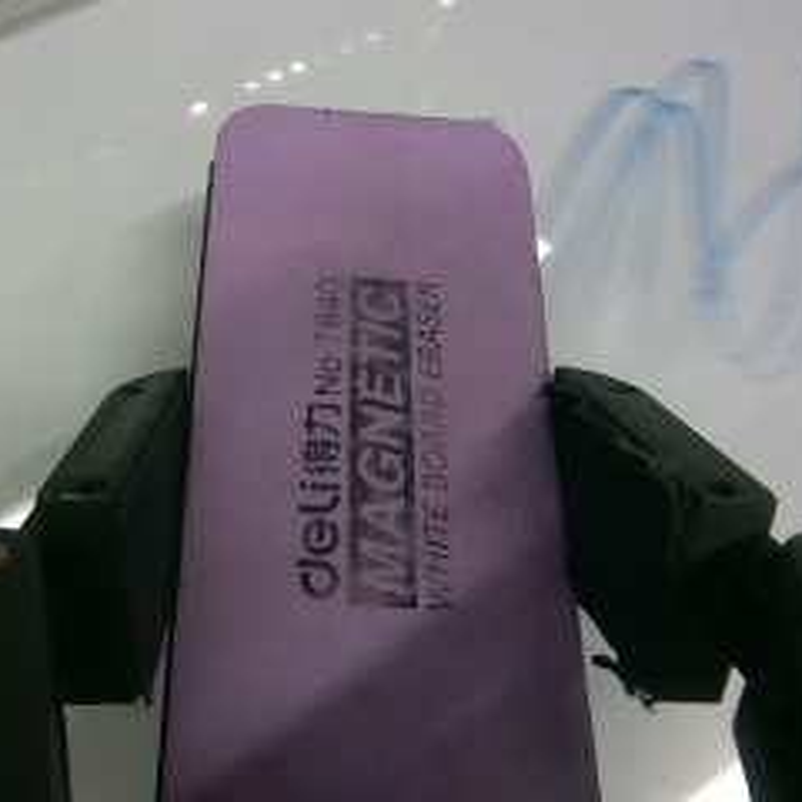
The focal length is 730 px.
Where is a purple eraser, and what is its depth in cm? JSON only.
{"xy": [375, 680], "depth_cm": 7.8}
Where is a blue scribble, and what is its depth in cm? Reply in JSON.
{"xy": [646, 152], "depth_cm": 15.4}
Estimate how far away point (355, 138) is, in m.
0.104
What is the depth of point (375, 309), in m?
0.094
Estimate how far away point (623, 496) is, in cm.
7.6
